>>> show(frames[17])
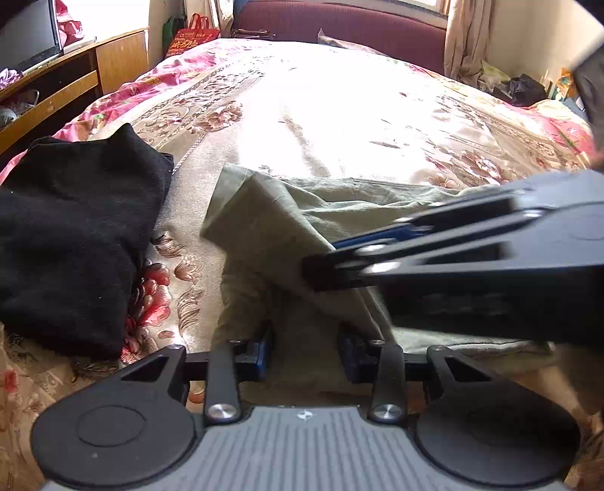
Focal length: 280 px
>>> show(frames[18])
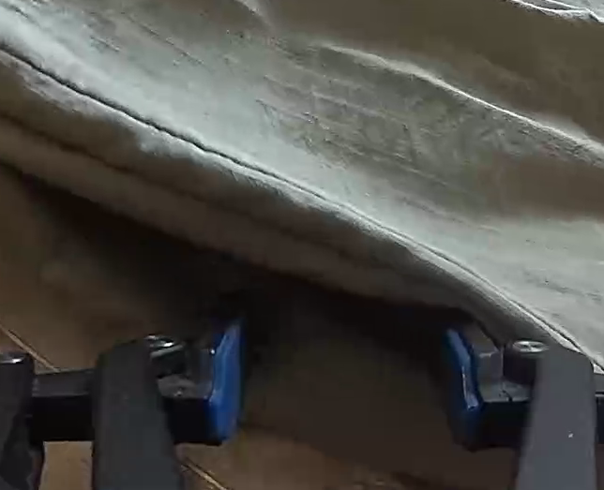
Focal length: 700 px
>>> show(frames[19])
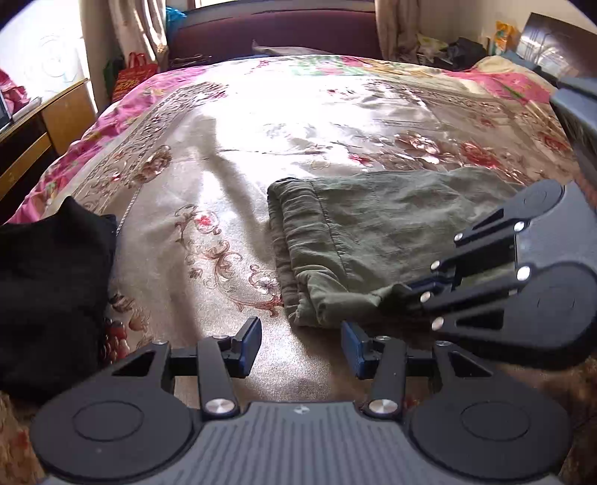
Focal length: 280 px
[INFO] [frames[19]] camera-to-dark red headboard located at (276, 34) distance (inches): 61.2
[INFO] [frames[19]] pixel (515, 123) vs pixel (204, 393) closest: pixel (204, 393)
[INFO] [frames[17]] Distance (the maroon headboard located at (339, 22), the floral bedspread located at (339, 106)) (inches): 72.2
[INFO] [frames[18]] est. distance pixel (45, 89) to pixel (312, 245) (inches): 2.6
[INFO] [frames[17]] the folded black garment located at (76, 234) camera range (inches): 6.5
